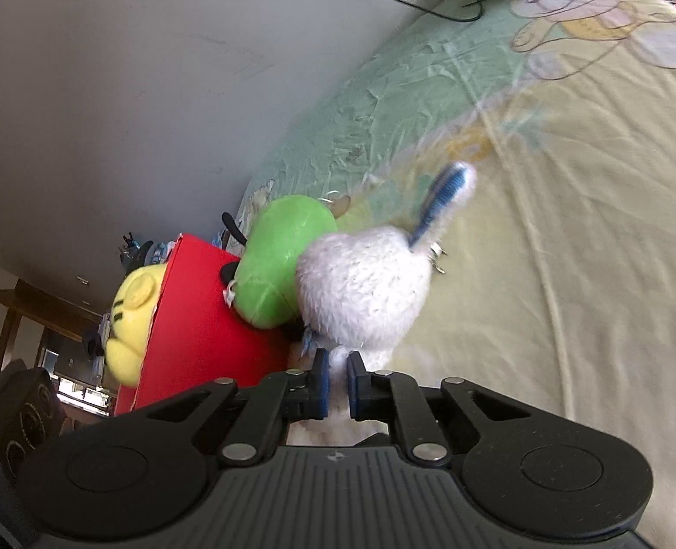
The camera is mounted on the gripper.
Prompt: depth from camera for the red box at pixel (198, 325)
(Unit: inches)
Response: Roughly 9.5 inches.

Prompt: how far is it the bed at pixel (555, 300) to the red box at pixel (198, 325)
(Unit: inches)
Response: Roughly 9.6 inches.

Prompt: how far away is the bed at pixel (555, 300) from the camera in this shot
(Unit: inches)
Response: Roughly 5.0 inches.

